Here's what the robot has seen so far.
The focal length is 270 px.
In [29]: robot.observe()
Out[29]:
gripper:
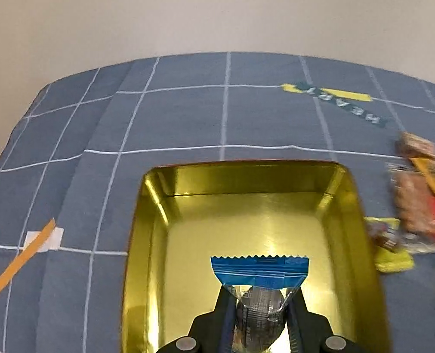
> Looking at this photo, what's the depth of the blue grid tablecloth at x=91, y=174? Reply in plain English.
Its depth is about 0.308 m.
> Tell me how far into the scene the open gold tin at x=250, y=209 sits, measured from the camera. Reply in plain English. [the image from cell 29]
I'd say 0.256 m.
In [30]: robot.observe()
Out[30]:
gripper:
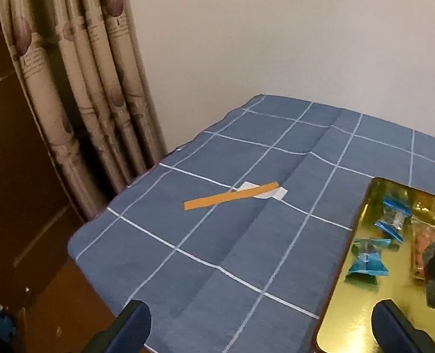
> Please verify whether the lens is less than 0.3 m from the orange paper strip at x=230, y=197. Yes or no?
No.
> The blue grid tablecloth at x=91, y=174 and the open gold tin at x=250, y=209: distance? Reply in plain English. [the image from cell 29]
Roughly 0.202 m in a straight line.
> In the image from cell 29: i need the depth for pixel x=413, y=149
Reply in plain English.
0.275 m from the camera.
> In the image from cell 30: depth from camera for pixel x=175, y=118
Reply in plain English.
1.068 m, roughly.
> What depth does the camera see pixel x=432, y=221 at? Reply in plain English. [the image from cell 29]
0.214 m or so.
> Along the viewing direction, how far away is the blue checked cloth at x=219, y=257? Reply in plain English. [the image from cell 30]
It's 0.317 m away.
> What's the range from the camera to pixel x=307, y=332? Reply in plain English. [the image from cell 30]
Roughly 0.218 m.
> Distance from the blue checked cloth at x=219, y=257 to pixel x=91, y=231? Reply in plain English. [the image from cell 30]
~0.228 m
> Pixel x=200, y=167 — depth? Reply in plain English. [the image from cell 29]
Around 0.242 m.
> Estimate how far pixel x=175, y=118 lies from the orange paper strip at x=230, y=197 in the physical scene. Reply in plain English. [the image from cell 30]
My estimate is 0.745 m.
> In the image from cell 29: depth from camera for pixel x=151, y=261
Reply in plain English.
Looks like 0.222 m.
